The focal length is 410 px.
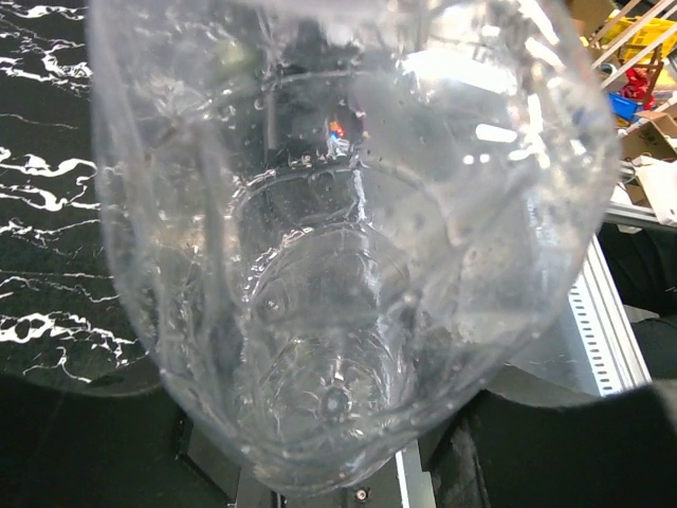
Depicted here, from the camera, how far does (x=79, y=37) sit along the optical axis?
1.637ft

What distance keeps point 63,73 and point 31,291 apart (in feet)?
0.87

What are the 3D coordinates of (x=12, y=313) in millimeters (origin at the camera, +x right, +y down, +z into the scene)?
(-286, 49, 356)

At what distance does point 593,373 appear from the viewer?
0.59m

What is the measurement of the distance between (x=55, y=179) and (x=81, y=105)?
103 millimetres

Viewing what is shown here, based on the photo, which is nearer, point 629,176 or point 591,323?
point 591,323

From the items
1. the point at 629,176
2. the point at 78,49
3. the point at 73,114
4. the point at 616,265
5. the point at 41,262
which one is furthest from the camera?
the point at 616,265

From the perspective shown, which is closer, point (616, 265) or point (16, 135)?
point (16, 135)

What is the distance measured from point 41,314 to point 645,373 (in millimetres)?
803

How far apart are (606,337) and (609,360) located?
3.7cm

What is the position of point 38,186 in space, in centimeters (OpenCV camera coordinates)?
(-30.2, -7.1, 40.8)

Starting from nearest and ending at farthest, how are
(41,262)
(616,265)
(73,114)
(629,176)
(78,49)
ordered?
(41,262) < (73,114) < (78,49) < (629,176) < (616,265)

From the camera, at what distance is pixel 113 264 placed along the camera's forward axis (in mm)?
405

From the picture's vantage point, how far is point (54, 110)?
1.470 feet

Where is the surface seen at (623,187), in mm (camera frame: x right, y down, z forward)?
(578, -143, 832)

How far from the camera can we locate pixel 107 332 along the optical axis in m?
0.38

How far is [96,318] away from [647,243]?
0.99m

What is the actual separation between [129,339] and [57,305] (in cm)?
7.0

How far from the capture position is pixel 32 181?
0.41 meters

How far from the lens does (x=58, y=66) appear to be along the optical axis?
473 mm

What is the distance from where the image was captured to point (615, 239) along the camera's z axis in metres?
0.85

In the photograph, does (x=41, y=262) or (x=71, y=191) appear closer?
(x=41, y=262)

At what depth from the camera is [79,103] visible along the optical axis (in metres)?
0.46
